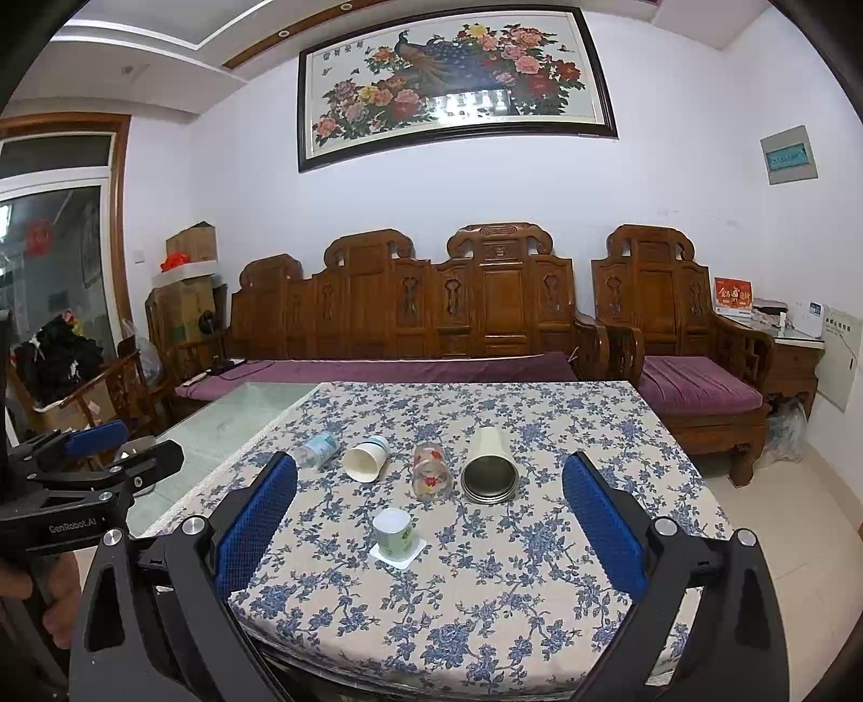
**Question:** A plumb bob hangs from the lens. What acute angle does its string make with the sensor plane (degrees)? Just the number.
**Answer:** 16

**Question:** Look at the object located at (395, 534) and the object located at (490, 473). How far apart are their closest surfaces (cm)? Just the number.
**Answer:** 12.1

